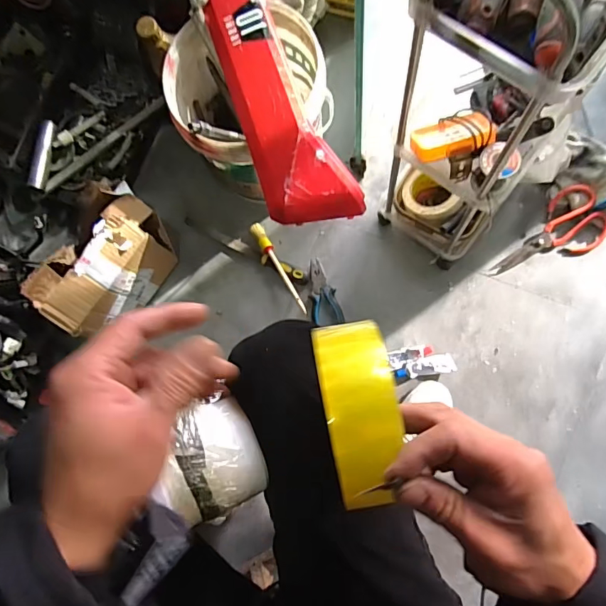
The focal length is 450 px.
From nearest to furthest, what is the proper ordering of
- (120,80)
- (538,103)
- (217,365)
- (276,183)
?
(217,365), (538,103), (276,183), (120,80)

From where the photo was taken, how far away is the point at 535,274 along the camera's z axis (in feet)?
2.905

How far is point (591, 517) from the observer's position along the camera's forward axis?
2.547 ft

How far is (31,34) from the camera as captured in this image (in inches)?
42.25

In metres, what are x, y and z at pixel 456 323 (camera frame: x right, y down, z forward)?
(0.304, 0.046, 0.885)

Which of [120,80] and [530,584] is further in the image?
[120,80]

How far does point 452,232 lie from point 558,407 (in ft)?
1.273

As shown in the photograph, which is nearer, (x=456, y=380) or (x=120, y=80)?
(x=456, y=380)

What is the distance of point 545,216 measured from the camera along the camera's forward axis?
2.955 feet

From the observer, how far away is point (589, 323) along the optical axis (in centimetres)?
85.7

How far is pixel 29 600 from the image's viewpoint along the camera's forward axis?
201 mm

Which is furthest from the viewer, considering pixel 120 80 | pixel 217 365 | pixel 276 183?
pixel 120 80

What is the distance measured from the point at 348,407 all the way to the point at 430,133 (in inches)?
20.39

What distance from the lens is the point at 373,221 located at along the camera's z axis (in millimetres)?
948

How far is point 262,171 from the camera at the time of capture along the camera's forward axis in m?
0.726

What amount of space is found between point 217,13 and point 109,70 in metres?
0.409

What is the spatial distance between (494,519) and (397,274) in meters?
0.706

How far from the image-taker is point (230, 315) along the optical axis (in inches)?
37.48

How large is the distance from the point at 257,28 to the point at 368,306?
1.674 ft

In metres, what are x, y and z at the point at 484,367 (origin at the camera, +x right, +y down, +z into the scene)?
(0.353, 0.129, 0.866)

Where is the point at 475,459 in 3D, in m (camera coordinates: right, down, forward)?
(0.097, 0.089, 0.244)

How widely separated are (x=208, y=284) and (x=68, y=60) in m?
0.594

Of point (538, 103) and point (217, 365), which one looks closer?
point (217, 365)
